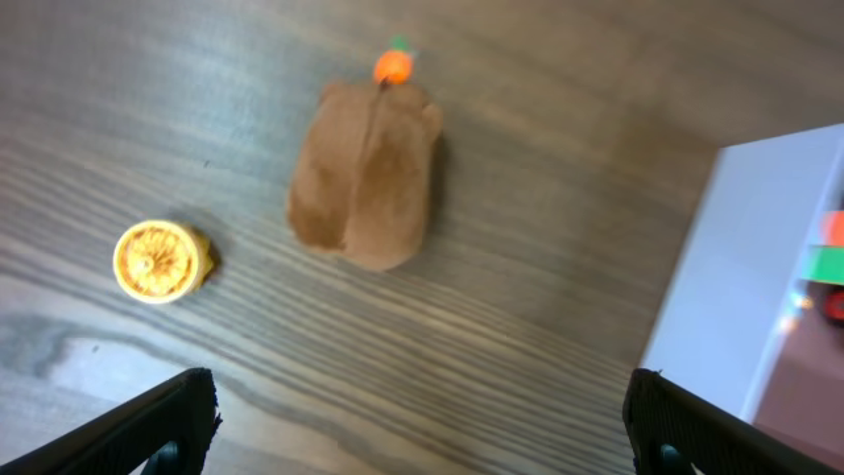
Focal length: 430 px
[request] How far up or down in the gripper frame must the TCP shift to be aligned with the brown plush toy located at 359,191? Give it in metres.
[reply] Up: 0.001 m
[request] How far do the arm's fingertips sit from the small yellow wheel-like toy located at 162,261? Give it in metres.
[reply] ~0.232 m
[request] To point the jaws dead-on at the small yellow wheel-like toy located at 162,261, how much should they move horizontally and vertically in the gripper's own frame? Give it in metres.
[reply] Left: 0.160 m / down: 0.056 m
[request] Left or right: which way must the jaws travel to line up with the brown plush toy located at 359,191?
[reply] Left
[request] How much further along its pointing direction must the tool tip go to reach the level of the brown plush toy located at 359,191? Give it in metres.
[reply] ~0.126 m
